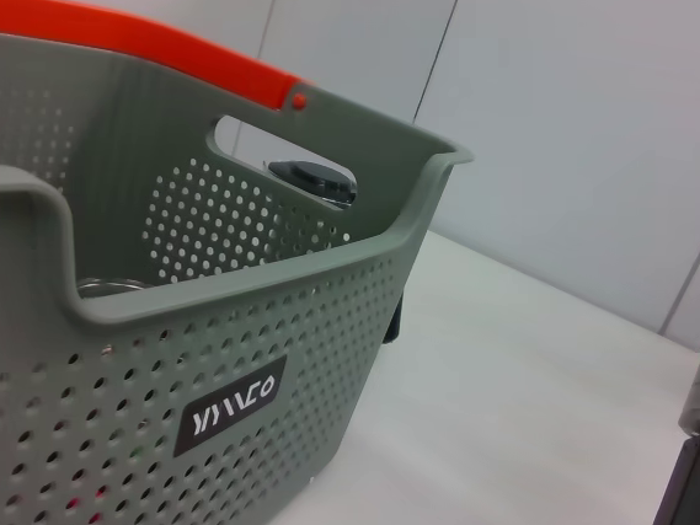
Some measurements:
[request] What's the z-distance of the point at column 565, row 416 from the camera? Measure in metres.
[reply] 0.586 metres
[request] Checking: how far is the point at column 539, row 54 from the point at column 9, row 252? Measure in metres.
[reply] 0.818 metres
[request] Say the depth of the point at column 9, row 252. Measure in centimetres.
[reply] 15.6 centimetres
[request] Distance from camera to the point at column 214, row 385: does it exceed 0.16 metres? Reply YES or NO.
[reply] YES
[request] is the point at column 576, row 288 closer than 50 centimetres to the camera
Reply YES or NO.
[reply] NO
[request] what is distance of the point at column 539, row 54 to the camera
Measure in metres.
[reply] 0.882 metres
